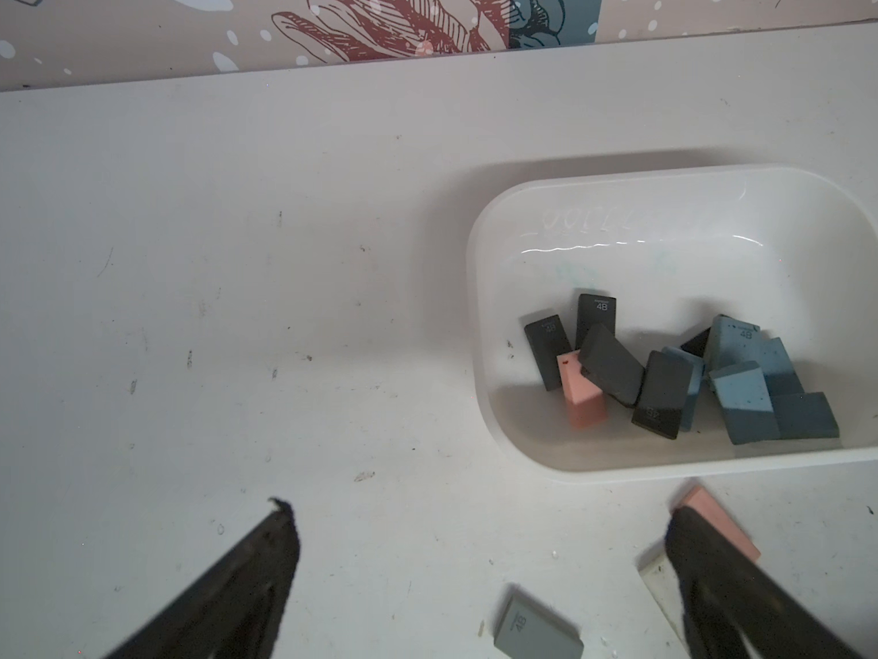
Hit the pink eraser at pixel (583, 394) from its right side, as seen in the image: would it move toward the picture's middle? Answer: yes
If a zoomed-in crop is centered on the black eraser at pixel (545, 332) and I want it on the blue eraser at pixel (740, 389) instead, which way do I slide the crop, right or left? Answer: right
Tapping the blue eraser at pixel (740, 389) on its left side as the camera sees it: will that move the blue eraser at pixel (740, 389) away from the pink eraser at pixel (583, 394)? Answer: yes
